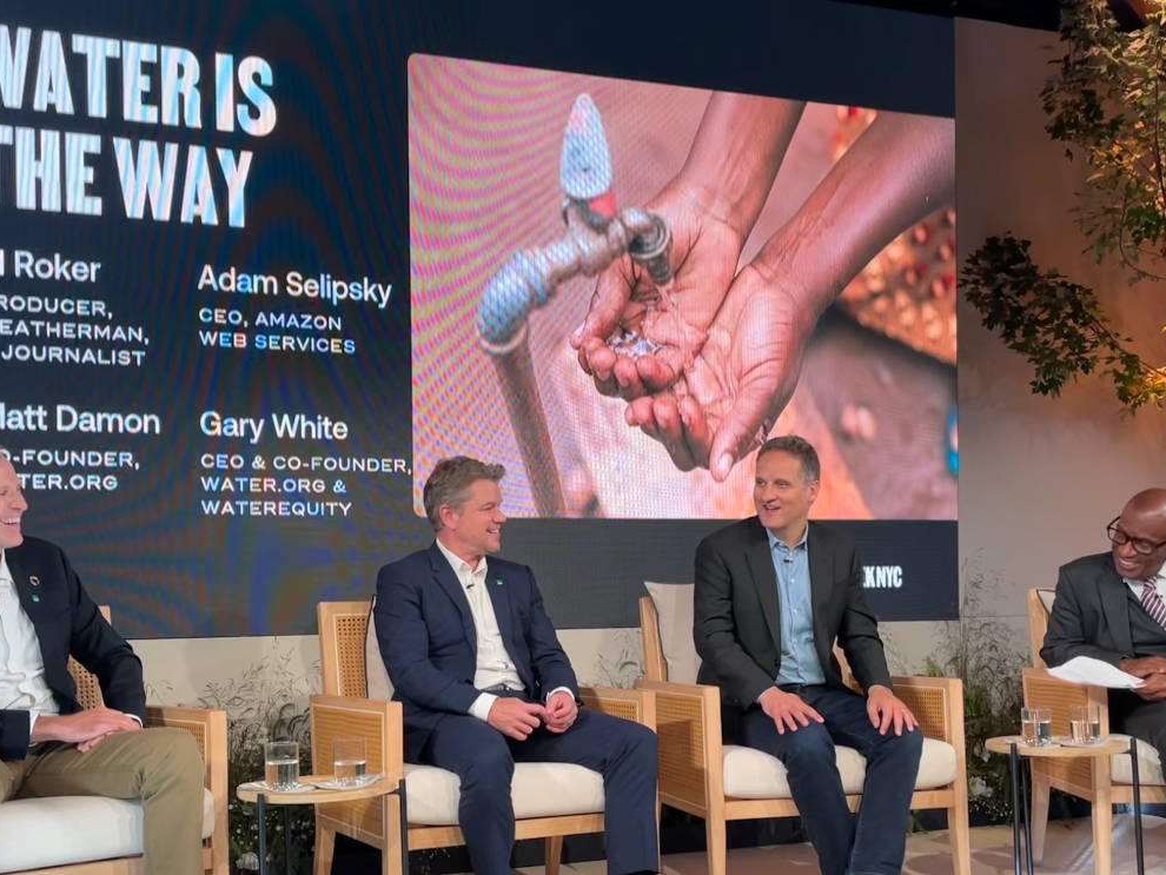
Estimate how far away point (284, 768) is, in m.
3.537
